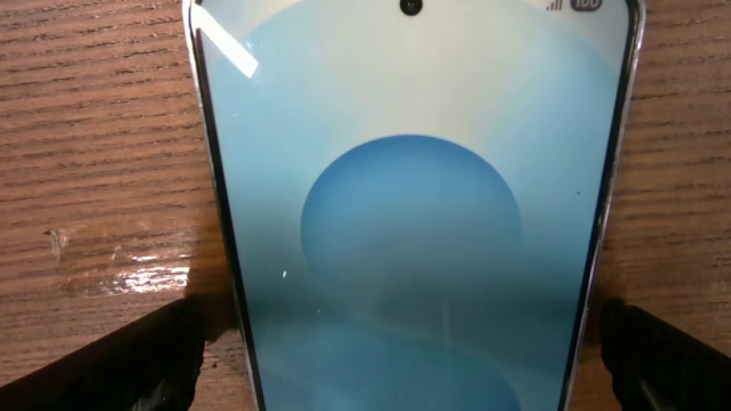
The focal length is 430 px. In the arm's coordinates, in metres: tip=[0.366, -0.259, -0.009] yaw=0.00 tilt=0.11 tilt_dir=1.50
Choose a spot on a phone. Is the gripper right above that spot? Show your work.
Phone: pixel (415, 85)
Where the gripper would land: (407, 325)
Error right in the picture ≈ 0.001 m
Error up in the picture ≈ 0.054 m
Picture right, in the arm's axes = (cos(yaw), sin(yaw)) = (cos(0.00), sin(0.00)) = (1.000, 0.000)
Picture up, in the arm's axes = (-sin(yaw), cos(yaw)) = (0.000, 1.000)
Move = error right × picture right + error up × picture up = 0.001 × (1.000, 0.000) + 0.054 × (0.000, 1.000) = (0.001, 0.054) m
Goal = tip + move = (0.366, -0.259) + (0.001, 0.054) = (0.367, -0.205) m
Length of the move = √(0.001² + 0.054²) = 0.054 m
Lined up (within 0.02 m)? 0.054 ≥ 0.02, so no
